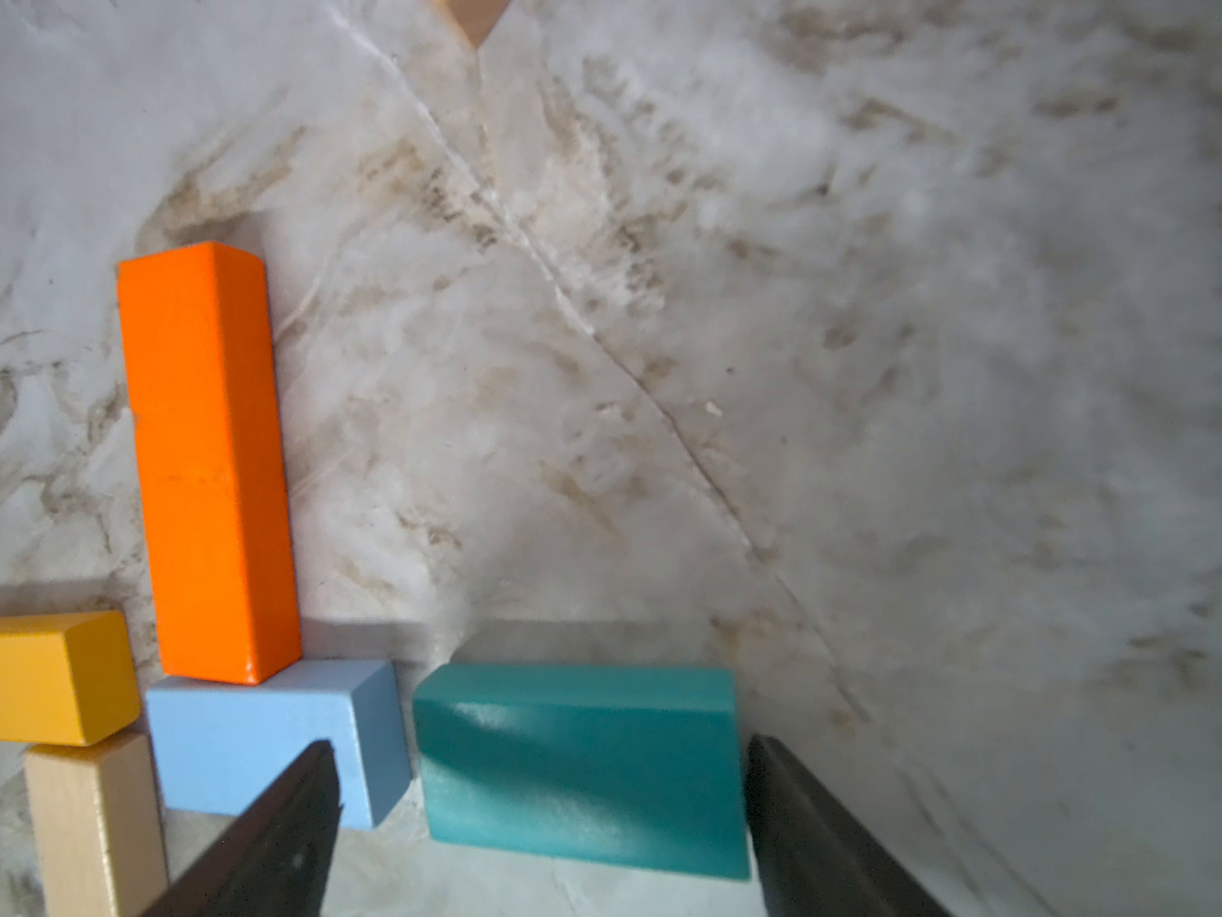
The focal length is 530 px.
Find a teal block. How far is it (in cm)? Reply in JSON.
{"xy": [580, 762], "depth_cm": 9.1}
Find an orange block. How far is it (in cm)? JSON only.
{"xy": [193, 299], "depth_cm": 11.0}
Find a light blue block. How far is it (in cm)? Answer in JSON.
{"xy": [229, 733], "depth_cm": 11.7}
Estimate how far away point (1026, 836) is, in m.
0.086
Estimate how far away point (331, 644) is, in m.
0.126
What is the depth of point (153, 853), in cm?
14.8
